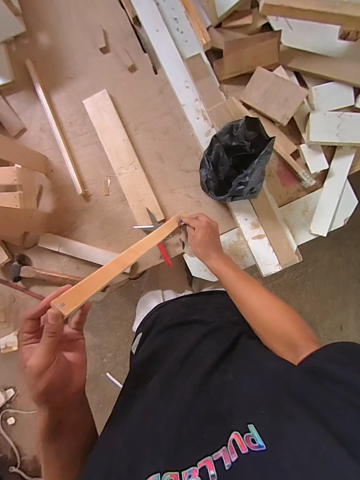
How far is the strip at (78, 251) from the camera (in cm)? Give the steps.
Edge pixels: (39, 238), (111, 260)
Actual size: about 23.0 cm
Apparent size = sqrt((111 - 39)^2 + (260 - 238)^2) = 75 px
Focal length: about 210 px
Depth = focal length * actual size / apparent size = 210 * 23.0 / 75 = 64.4 cm
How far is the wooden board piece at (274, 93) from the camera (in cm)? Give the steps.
Edge pixels: (248, 81), (297, 109)
Actual size: about 14.8 cm
Apparent size = sqrt((297 - 248)^2 + (109 - 81)^2) = 56 px
Depth = focal length * actual size / apparent size = 210 * 14.8 / 56 = 55.5 cm
